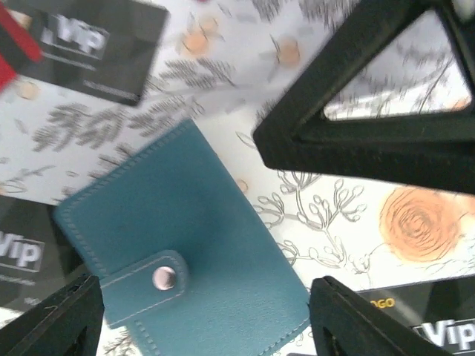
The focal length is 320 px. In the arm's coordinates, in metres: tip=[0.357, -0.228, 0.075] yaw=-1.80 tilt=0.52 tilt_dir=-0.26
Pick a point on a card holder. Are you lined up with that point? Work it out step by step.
Card holder: pixel (168, 233)
Going straight down, the gripper lands at: (205, 265)
Offset right in the image: about -0.016 m
Offset up in the image: about 0.014 m
Image right, in the arm's axes = (cos(yaw), sin(yaw)) = (cos(-1.80), sin(-1.80)) = (-0.227, -0.974)
Image up, in the arm's axes = (-sin(yaw), cos(yaw)) = (0.974, -0.227)
Move = offset right * image right + offset up * image up = -0.016 * (-0.227, -0.974) + 0.014 * (0.974, -0.227) = (0.017, 0.012) m
Goal = tip + move = (0.357, -0.228) + (0.017, 0.012) = (0.374, -0.216) m
Distance to move = sqrt(0.017^2 + 0.012^2) = 0.021 m
Lined up (within 0.02 m)? 0.021 >= 0.02, so no
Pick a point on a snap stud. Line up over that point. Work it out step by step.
Snap stud: pixel (163, 278)
Going straight down, the gripper lands at: (205, 265)
Offset right in the image: about -0.018 m
Offset up in the image: about -0.003 m
Image right, in the arm's axes = (cos(yaw), sin(yaw)) = (cos(-1.80), sin(-1.80)) = (-0.227, -0.974)
Image up, in the arm's axes = (-sin(yaw), cos(yaw)) = (0.974, -0.227)
Move = offset right * image right + offset up * image up = -0.018 * (-0.227, -0.974) + (-0.003) * (0.974, -0.227) = (0.001, 0.018) m
Goal = tip + move = (0.357, -0.228) + (0.001, 0.018) = (0.358, -0.210) m
Distance to move = sqrt(0.001^2 + 0.018^2) = 0.018 m
Lined up before moving (within 0.02 m)? 0.018 < 0.02, so yes
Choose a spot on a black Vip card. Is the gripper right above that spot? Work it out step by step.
Black Vip card: pixel (1, 259)
Going straight down, the gripper lands at: (205, 265)
Offset right in the image: about -0.100 m
Offset up in the image: about 0.001 m
Image right, in the arm's axes = (cos(yaw), sin(yaw)) = (cos(-1.80), sin(-1.80)) = (-0.227, -0.974)
Image up, in the arm's axes = (-sin(yaw), cos(yaw)) = (0.974, -0.227)
Move = offset right * image right + offset up * image up = -0.100 * (-0.227, -0.974) + 0.001 * (0.974, -0.227) = (0.024, 0.097) m
Goal = tip + move = (0.357, -0.228) + (0.024, 0.097) = (0.381, -0.131) m
Distance to move = sqrt(0.024^2 + 0.097^2) = 0.100 m
Lined up (within 0.02 m)? 0.100 >= 0.02, so no
